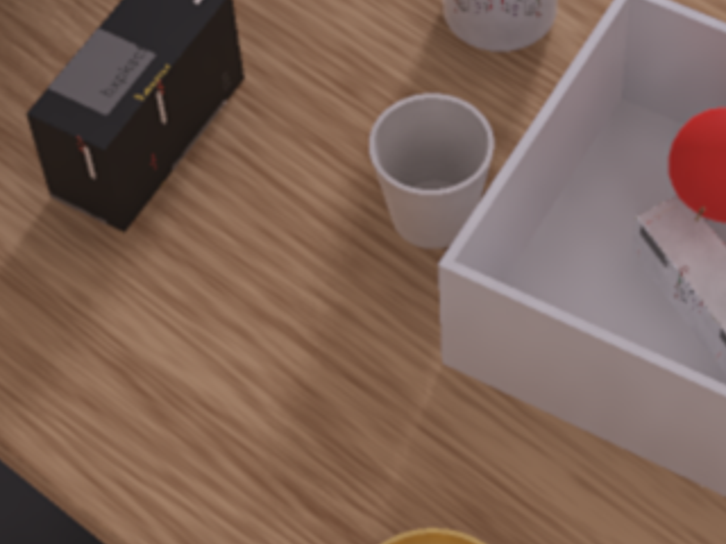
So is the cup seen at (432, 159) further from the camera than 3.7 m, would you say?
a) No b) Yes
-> a) No
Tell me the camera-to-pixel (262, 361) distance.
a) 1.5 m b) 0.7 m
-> a) 1.5 m
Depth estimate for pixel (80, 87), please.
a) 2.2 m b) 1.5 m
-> b) 1.5 m
